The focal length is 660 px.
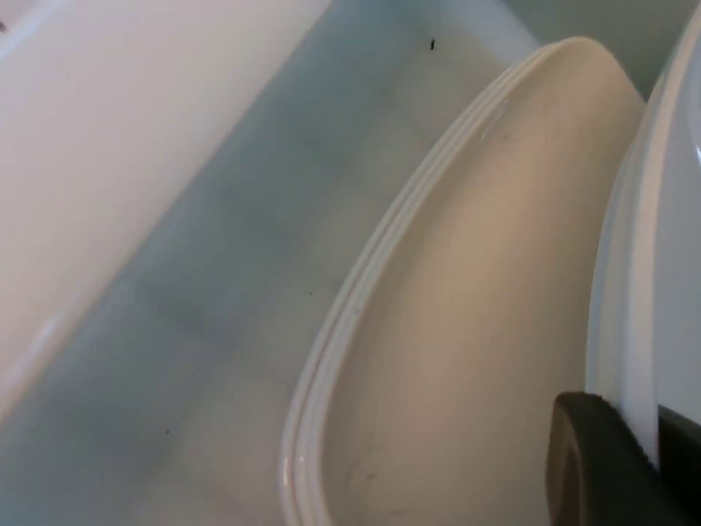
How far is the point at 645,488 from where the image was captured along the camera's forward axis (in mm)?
85

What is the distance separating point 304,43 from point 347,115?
0.030 metres

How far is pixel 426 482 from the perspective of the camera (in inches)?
8.83

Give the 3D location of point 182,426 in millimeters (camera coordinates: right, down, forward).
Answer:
(-48, 47, 190)

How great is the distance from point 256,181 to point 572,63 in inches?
5.62

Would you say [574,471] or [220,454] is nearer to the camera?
[574,471]

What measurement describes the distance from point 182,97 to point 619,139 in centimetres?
18.1

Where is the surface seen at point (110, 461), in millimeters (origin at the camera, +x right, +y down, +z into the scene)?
(-64, 53, 178)

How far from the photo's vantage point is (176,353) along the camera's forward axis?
7.61 inches

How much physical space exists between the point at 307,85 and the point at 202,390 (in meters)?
0.114

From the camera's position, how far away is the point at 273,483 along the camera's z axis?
203 millimetres

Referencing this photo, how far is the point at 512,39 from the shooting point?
12.05 inches

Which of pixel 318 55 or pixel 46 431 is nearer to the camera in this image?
pixel 46 431

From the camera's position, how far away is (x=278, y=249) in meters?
0.219

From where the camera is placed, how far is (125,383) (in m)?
0.184

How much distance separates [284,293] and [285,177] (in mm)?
40

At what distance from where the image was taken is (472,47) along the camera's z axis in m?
0.290

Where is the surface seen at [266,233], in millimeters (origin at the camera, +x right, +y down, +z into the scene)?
(-28, -10, 218)

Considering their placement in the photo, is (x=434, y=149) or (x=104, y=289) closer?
(x=104, y=289)

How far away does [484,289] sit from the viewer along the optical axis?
0.819 ft

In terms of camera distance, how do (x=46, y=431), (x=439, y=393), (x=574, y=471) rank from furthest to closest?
1. (x=439, y=393)
2. (x=46, y=431)
3. (x=574, y=471)

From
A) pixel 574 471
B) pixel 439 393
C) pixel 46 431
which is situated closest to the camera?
pixel 574 471

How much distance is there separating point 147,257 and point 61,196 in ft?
0.094
